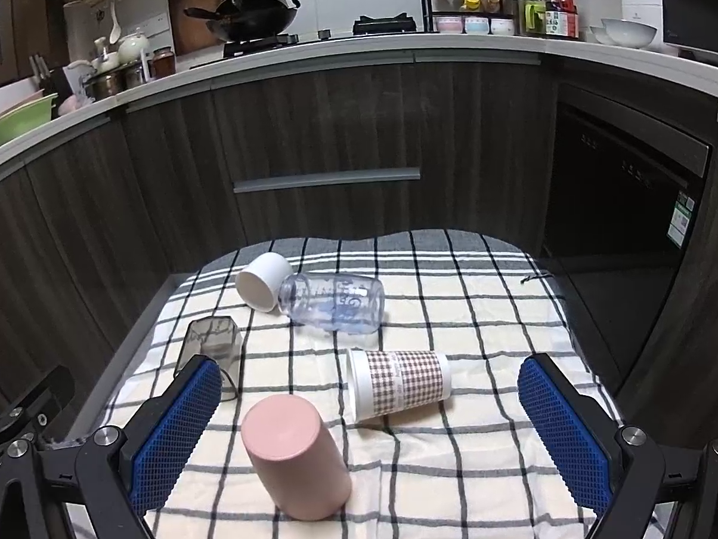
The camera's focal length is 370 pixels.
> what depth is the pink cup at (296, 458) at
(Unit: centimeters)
20.6 cm
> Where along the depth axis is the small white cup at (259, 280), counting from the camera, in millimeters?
461 mm
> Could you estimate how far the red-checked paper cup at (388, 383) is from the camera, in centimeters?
31.0 cm
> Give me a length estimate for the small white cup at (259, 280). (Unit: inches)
3.3 in
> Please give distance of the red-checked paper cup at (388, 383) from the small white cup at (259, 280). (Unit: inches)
9.2 in
